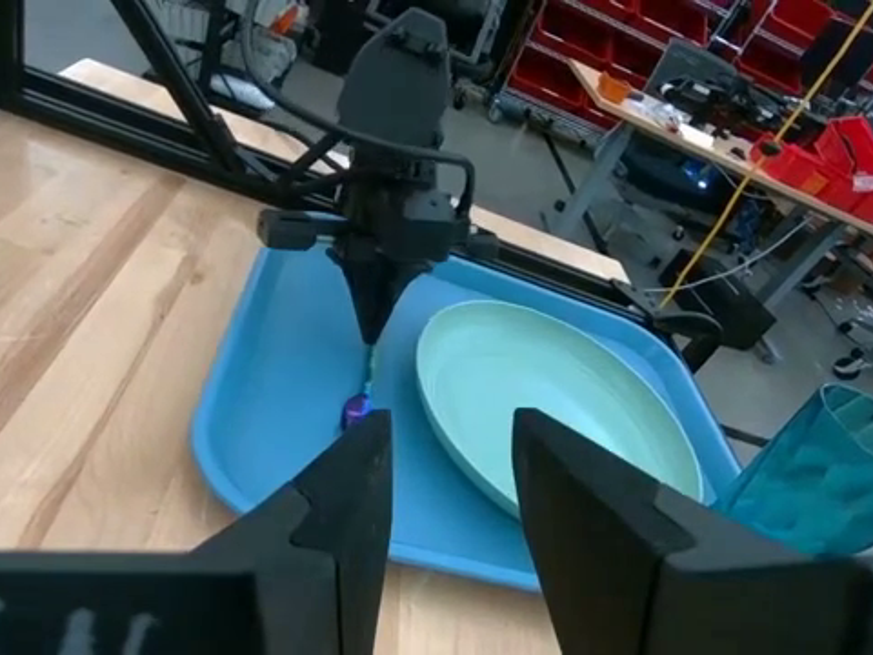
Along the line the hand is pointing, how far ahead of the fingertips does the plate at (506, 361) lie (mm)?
Around 379 mm to go.
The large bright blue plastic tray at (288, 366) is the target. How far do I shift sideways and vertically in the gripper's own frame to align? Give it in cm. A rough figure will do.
You'd move 9 cm left and 12 cm down.
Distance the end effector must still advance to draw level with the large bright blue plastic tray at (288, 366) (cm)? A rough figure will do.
About 29 cm.
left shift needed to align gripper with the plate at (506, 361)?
Nope
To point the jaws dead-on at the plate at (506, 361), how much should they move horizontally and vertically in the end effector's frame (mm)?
It's 88 mm right and 152 mm down in the gripper's frame.
